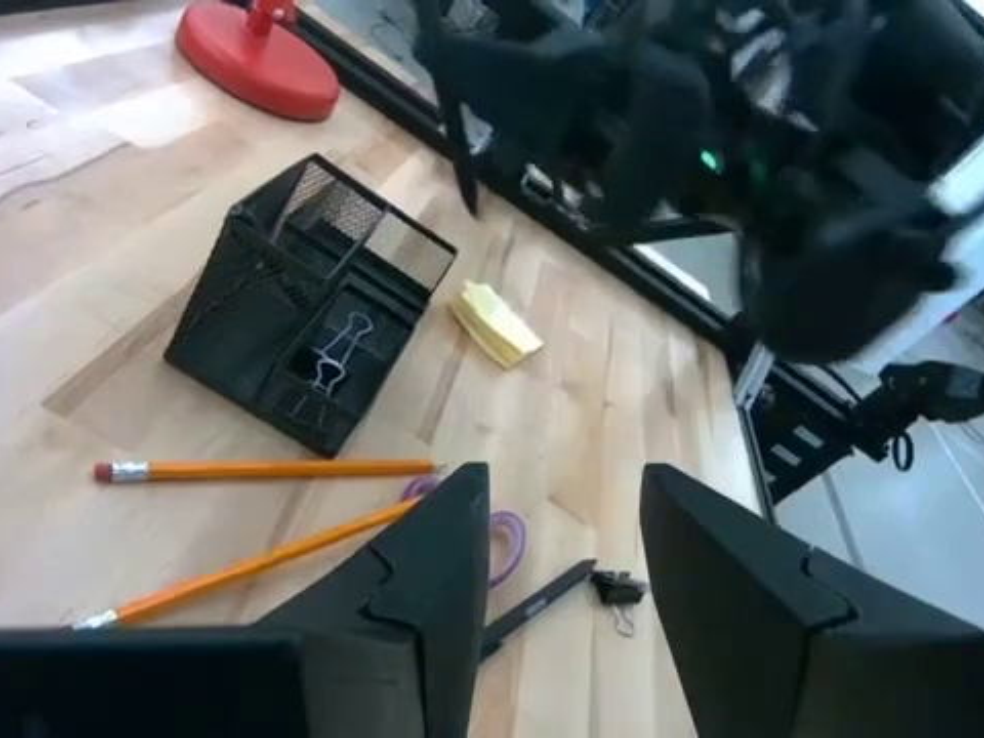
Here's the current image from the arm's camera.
To slide the dark pen at pixel (544, 601) horizontally in the image until it touches the binder clip at pixel (333, 370), which way does the dark pen at pixel (544, 601) move, right or left? -> Left.
If the binder clip at pixel (333, 370) had been mistakenly moved to exactly where the dark pen at pixel (544, 601) is, which way would it need to go back in the image, left or right? -> Left.
